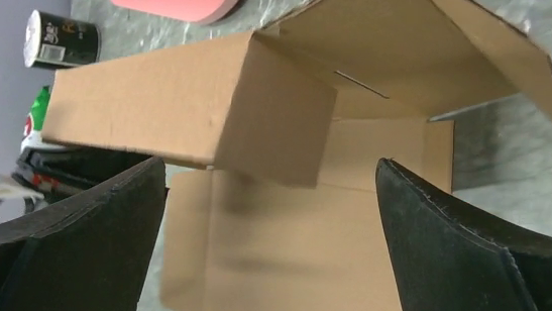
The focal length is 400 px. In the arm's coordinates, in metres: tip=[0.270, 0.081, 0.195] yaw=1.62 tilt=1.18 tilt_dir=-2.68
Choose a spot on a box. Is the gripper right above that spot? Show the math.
Box: pixel (278, 265)
Where the gripper would land: (462, 170)
Error right in the image ≈ -0.182 m
Error up in the image ≈ -0.091 m
Image right, in the arm's axes = (cos(yaw), sin(yaw)) = (cos(1.62), sin(1.62)) = (-0.049, 0.999)
Image up, in the arm's axes = (-sin(yaw), cos(yaw)) = (-0.999, -0.049)
Move = error right · image right + error up · image up = -0.182 · (-0.049, 0.999) + (-0.091) · (-0.999, -0.049) = (0.100, -0.177) m
Goal = tip + move = (0.270, 0.081) + (0.100, -0.177) = (0.370, -0.096) m
Distance to move = √(0.100² + (-0.177)²) = 0.203 m
Lined up (within 0.02 m)? 0.203 ≥ 0.02, so no
